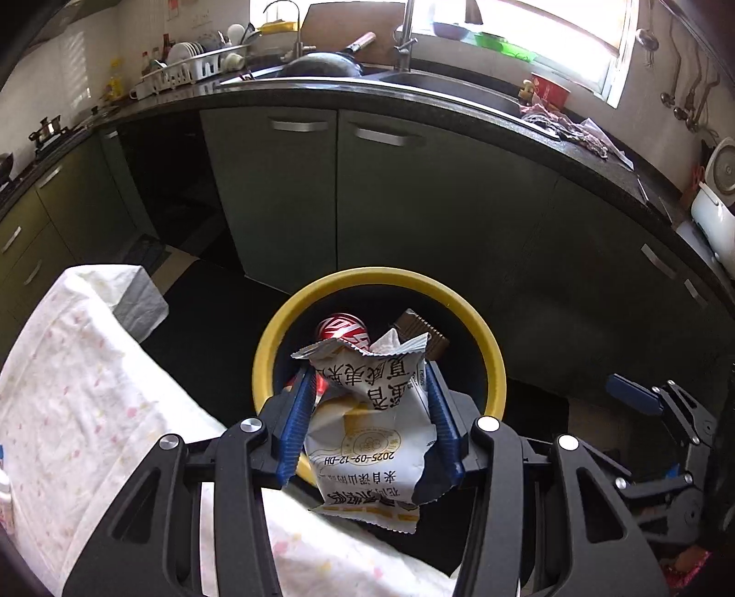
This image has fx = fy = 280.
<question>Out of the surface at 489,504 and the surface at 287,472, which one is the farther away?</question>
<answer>the surface at 287,472</answer>
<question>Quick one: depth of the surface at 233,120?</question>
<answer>0.502 metres</answer>
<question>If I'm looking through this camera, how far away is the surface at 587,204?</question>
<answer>0.358 metres</answer>
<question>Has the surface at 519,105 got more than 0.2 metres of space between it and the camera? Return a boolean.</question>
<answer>true</answer>
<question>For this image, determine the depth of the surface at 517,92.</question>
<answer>0.606 metres</answer>
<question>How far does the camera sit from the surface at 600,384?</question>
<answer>0.676 metres</answer>
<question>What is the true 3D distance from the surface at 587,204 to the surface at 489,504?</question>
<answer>0.524 metres</answer>
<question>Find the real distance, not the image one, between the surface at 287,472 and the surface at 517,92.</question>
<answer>1.022 metres</answer>
